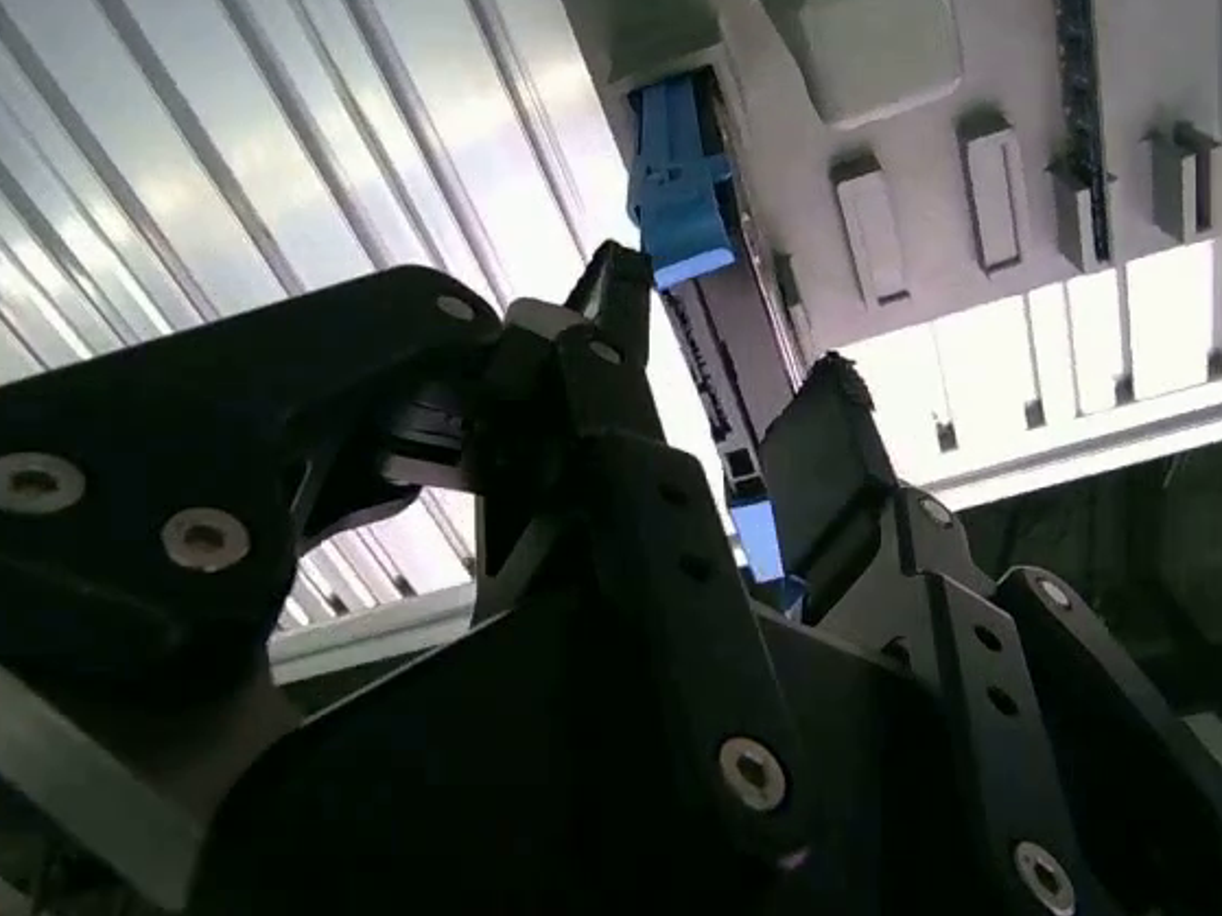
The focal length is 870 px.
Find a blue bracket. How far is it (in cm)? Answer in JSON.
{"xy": [674, 204], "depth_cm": 17.9}
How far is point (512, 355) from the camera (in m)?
0.110
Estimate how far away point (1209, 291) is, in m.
0.360
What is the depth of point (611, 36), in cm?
29.7
